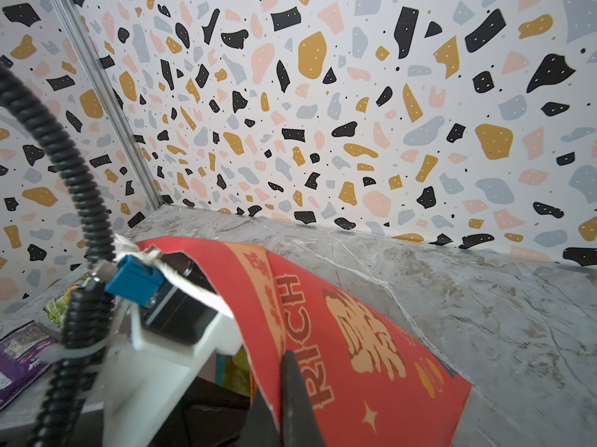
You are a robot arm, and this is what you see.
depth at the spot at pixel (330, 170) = 54.7 centimetres
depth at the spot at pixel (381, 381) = 12.2 centimetres
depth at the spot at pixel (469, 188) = 46.5 centimetres
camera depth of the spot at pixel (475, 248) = 51.4 centimetres
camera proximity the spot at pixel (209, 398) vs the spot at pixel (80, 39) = The spot at pixel (209, 398)
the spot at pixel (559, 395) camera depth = 30.1 centimetres
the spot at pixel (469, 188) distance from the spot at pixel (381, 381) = 44.9 centimetres
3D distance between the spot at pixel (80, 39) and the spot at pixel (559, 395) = 105.0 centimetres
